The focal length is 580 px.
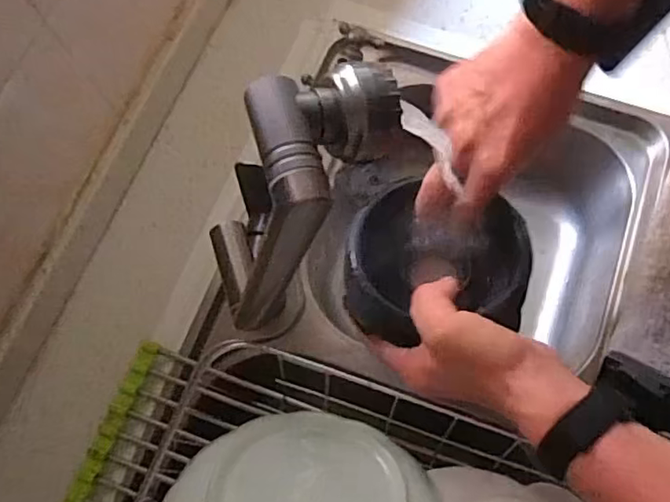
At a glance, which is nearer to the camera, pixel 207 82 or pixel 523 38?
pixel 523 38

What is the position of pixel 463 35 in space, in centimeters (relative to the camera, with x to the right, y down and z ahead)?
(14.4, -24.0, 65.0)

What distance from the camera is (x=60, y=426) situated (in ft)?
1.755

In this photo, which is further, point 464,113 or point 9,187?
point 9,187

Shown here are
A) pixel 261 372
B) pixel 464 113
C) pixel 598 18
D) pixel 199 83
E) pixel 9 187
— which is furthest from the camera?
pixel 199 83

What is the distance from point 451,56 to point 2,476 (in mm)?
596

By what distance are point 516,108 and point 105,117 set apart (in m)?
0.370

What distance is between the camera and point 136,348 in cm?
55.4

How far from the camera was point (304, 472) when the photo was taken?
0.409 m

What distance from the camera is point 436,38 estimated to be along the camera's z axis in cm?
64.5

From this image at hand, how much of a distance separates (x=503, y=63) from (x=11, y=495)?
0.539m

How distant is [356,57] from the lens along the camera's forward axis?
0.610 metres

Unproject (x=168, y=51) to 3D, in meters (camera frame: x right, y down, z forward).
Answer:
(-0.166, -0.199, 0.606)

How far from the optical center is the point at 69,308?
567 mm

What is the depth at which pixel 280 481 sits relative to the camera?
15.81 inches

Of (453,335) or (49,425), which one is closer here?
(453,335)

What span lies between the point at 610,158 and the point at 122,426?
564 millimetres

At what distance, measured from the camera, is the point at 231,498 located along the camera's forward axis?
15.23 inches

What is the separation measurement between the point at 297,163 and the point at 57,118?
13.04 inches

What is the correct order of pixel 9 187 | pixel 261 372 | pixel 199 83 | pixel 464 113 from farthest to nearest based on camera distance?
1. pixel 199 83
2. pixel 261 372
3. pixel 9 187
4. pixel 464 113

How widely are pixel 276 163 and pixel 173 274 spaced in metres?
0.349

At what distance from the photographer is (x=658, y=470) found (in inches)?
11.96

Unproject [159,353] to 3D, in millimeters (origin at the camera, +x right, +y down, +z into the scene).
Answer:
(-158, 93, 532)
